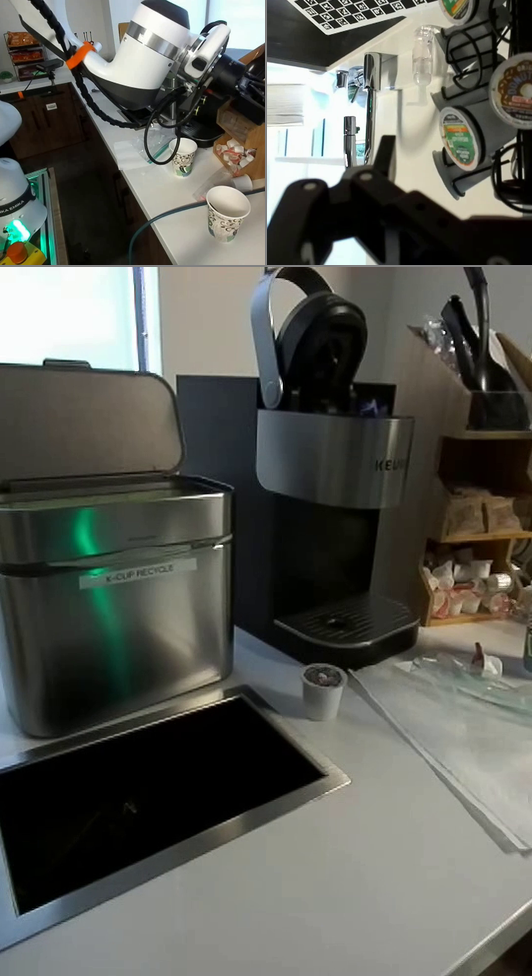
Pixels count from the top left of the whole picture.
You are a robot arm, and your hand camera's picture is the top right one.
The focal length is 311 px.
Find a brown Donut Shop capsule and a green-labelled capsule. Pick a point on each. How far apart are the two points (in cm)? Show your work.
Brown Donut Shop capsule: at (530, 90), depth ≈ 20.3 cm
Green-labelled capsule: at (459, 140), depth ≈ 23.8 cm
Gap across the image ≈ 5.4 cm
Depth gap = 23.8 − 20.3 = 3.5 cm
Distance = √(gap across the image² + depth gap²) = √(5.4² + 3.5²) = 6.4 cm
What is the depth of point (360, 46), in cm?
92.9
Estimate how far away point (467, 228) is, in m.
0.08
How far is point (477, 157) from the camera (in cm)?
22.2
